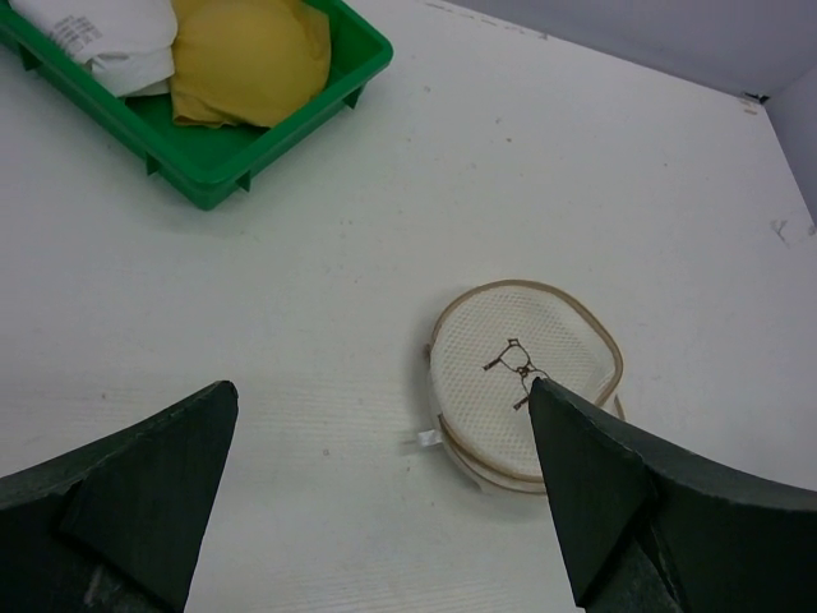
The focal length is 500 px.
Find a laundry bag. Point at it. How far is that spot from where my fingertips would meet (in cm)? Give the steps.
Where the fingertips would meet: pixel (389, 393), depth ≈ 14.8 cm
Laundry bag: pixel (517, 377), depth ≈ 39.0 cm
Forward = object depth - fingertip depth = 39.0 - 14.8 = 24.2 cm
Right of the fingertips ≈ 8.7 cm
Down from the fingertips ≈ 2.8 cm
Distance = √(forward² + right² + down²) = √(24.2² + 8.7² + 2.8²) = 25.9 cm
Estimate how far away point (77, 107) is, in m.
0.397
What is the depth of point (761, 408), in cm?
55.1
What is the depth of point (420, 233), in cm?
47.3
